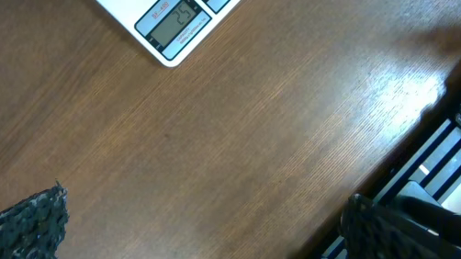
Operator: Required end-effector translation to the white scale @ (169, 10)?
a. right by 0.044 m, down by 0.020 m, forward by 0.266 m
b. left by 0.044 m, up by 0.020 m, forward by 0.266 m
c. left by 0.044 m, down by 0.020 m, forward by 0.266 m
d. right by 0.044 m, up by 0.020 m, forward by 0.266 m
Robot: b
